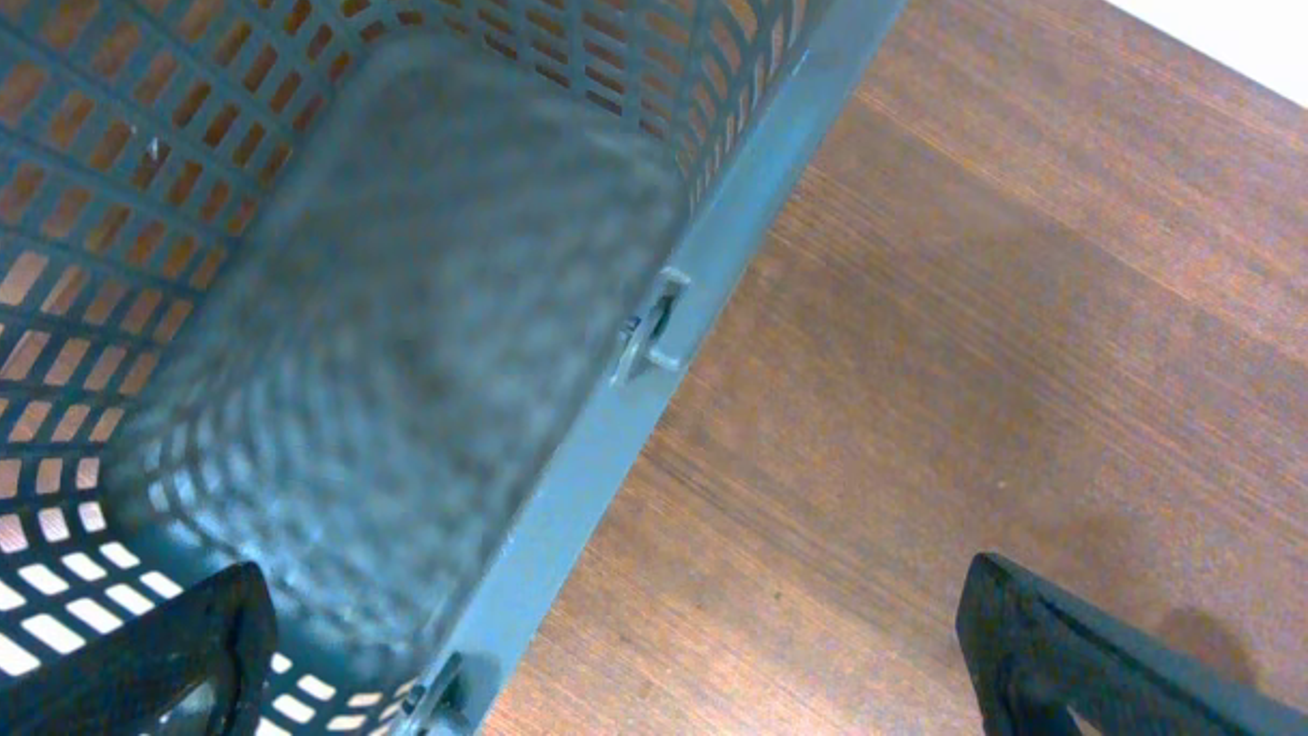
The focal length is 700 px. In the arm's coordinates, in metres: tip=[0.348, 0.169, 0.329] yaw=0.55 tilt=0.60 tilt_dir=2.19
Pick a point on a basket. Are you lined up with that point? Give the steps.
Basket: at (158, 91)
Going straight down, the gripper lands at: (645, 485)
Gap right in the picture ≈ -0.236 m
Gap up in the picture ≈ 0.191 m
Picture right, in the arm's axes = (cos(yaw), sin(yaw)) = (cos(0.55), sin(0.55)) = (0.853, 0.523)
Picture up, in the arm's axes = (-sin(yaw), cos(yaw)) = (-0.523, 0.853)
Move = gap right · picture right + gap up · picture up = -0.236 · (0.853, 0.523) + 0.191 · (-0.523, 0.853) = (-0.301, 0.039) m
Goal = tip + move = (0.348, 0.169) + (-0.301, 0.039) = (0.047, 0.208) m
Distance to move = √((-0.301)² + 0.039²) = 0.304 m
Lined up (within 0.02 m)? 0.304 ≥ 0.02, so no
